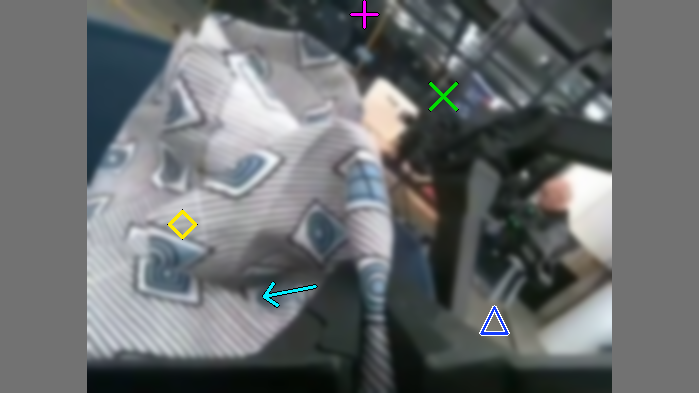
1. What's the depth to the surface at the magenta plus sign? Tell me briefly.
The surface at the magenta plus sign sits about 365 cm away.
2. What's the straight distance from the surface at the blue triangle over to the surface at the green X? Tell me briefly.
Just about 197 cm.
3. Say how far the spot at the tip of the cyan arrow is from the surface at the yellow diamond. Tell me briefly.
Close to 4 cm.
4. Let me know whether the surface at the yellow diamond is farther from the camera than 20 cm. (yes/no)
No.
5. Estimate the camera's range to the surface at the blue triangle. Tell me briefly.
Close to 340 cm.
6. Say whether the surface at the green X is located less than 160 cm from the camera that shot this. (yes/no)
No.
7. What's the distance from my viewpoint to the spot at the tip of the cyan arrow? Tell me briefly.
13 cm from the camera.
